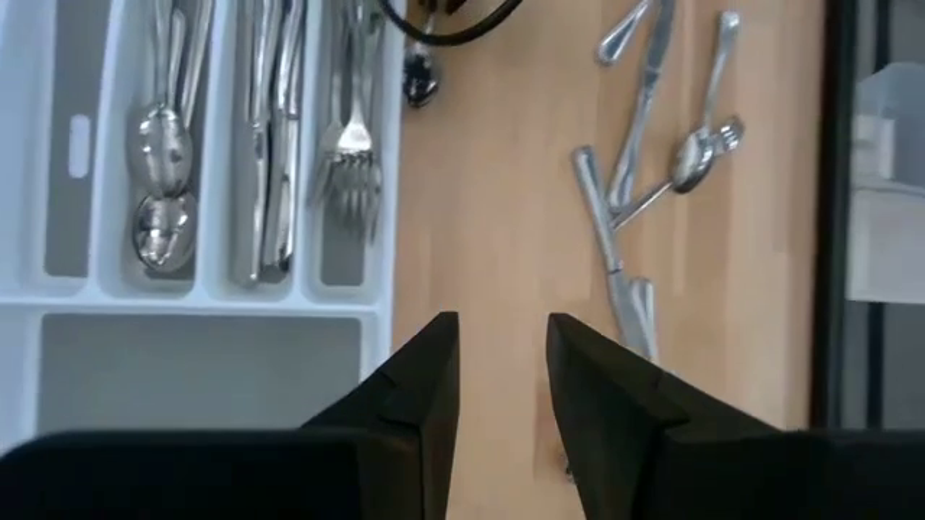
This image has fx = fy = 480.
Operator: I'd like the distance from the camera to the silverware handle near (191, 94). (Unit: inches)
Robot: 13 in
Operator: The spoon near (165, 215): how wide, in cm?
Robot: 4 cm
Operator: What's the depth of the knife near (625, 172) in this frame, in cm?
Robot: 41 cm
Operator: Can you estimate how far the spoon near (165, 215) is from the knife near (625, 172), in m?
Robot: 0.36 m
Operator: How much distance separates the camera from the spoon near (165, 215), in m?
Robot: 0.31 m
